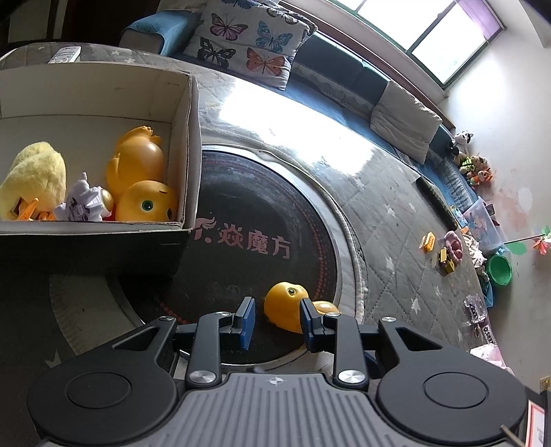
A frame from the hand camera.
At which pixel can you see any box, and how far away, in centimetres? [186, 165], 15 cm
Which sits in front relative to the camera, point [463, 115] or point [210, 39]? point [210, 39]
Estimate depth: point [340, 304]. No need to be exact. about 25 cm
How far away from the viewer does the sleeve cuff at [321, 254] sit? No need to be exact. I don't see any sleeve cuff in this image.
